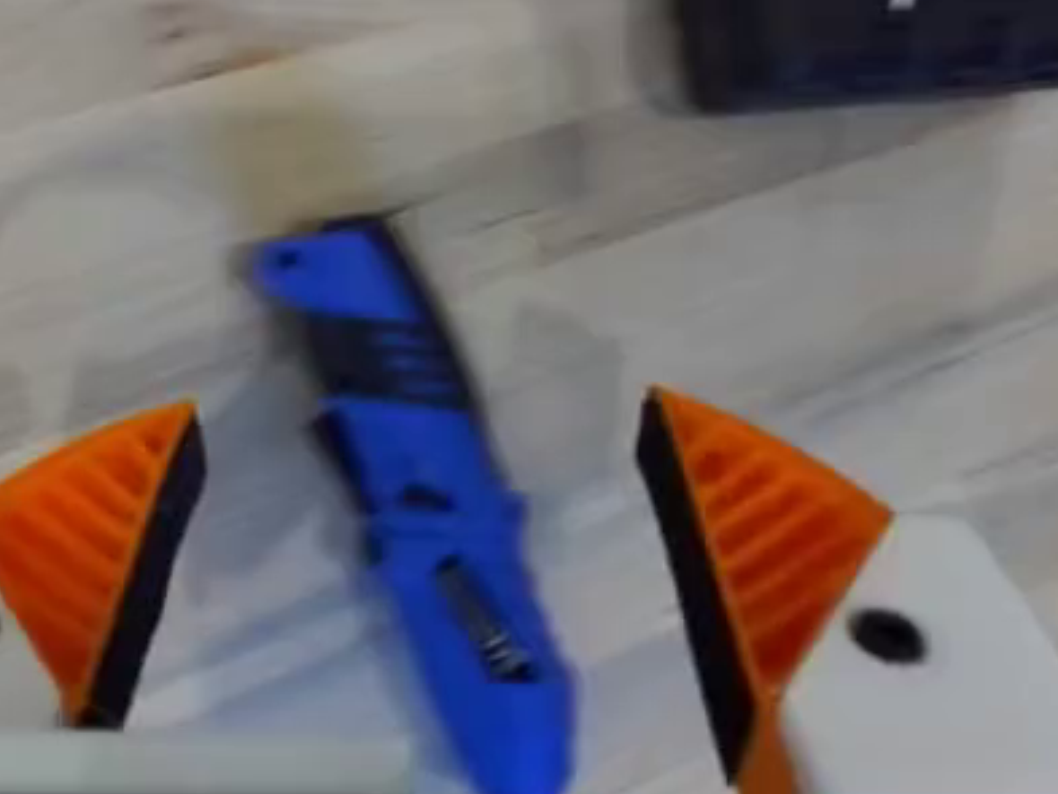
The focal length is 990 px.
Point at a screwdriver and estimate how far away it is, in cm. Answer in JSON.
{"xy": [410, 515], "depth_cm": 30.2}
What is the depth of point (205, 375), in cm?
32.0
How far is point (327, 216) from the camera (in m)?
0.33
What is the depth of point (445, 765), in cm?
35.1
